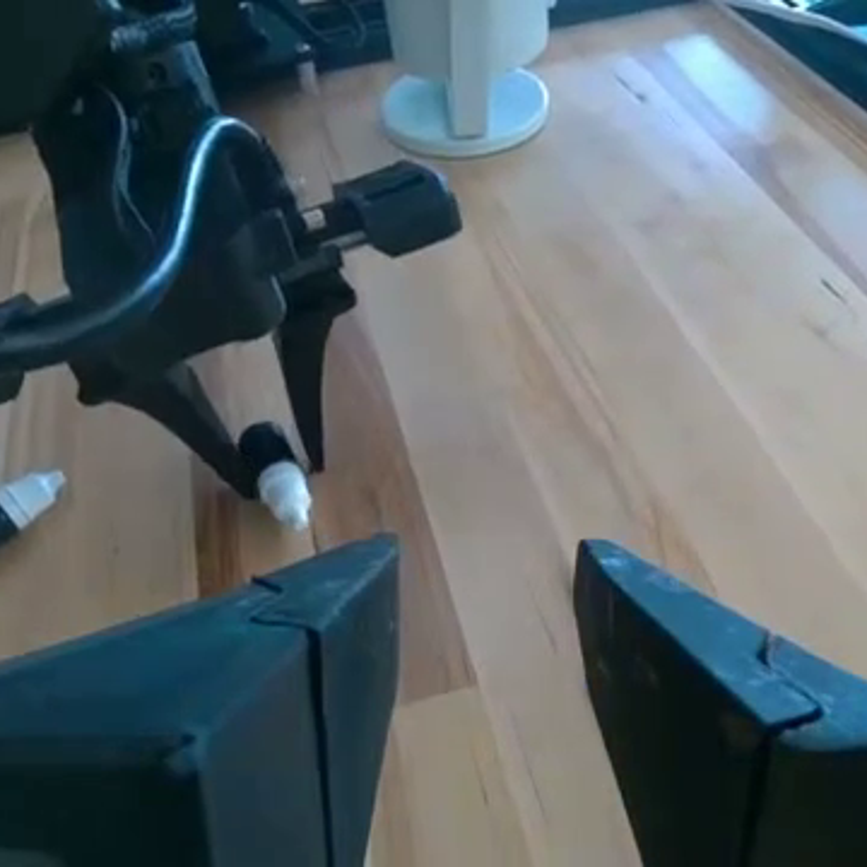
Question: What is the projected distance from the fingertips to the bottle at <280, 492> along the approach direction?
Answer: approximately 17.4 cm

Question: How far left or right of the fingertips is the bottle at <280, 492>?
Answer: left: 6.5 cm

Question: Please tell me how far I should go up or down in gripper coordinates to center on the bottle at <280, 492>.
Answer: down: 6.8 cm

